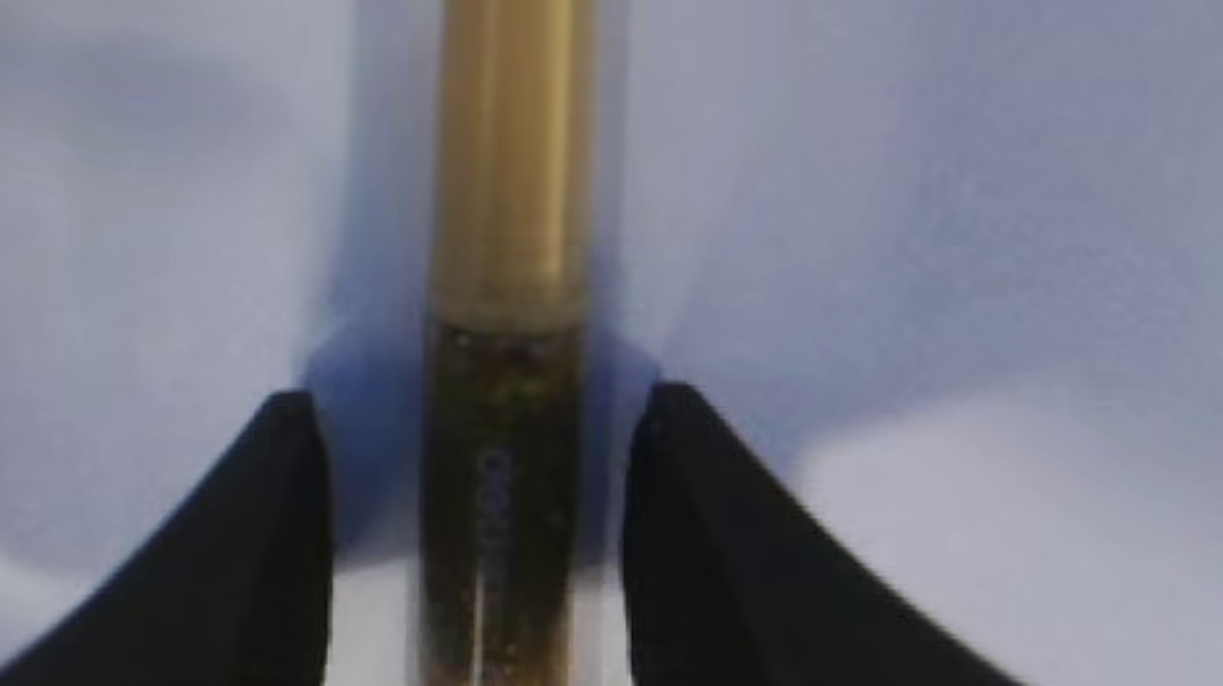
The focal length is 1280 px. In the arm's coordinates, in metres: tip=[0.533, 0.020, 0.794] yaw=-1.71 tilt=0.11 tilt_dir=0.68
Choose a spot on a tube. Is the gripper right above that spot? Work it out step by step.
Tube: at (504, 365)
Spot straight below the gripper: (470, 424)
Gap right in the image ≈ 0.003 m
Gap up in the image ≈ 0.013 m
Image right, in the arm's axes = (cos(yaw), sin(yaw)) = (cos(-1.71), sin(-1.71)) = (-0.139, -0.990)
Image up, in the arm's axes = (-sin(yaw), cos(yaw)) = (0.990, -0.139)
Move = gap right · image right + gap up · image up = 0.003 · (-0.139, -0.990) + 0.013 · (0.990, -0.139) = (0.012, -0.005) m
Target = tip + move = (0.533, 0.020) + (0.012, -0.005) = (0.545, 0.015) m
Distance to move = √(0.012² + (-0.005)²) = 0.013 m
Lined up (within 0.02 m)? 0.013 < 0.02, so yes
